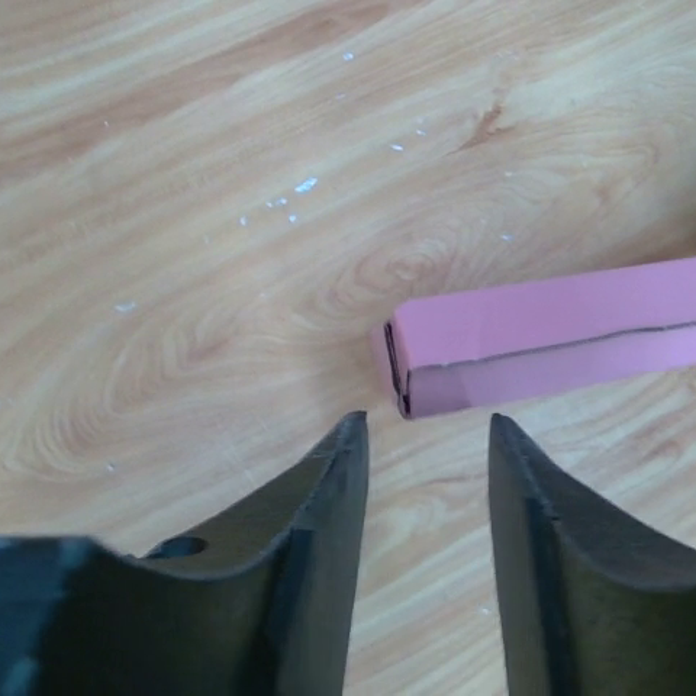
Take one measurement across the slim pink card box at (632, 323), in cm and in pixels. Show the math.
True span ≈ 2.6 cm
Edges: (623, 268), (641, 371)
Span in the image = √((641 − 623)² + (371 − 268)²) = 105 px
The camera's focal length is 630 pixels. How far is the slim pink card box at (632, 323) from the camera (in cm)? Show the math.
Depth = focal length × true span ÷ span in the image = 630 × 2.6 ÷ 105 = 15.6 cm
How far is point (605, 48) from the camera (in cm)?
25.5
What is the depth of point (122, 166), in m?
0.228
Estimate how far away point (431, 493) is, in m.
0.234
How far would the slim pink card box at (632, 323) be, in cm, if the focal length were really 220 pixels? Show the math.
Depth = focal length × true span ÷ span in the image = 220 × 2.6 ÷ 105 = 5.4 cm
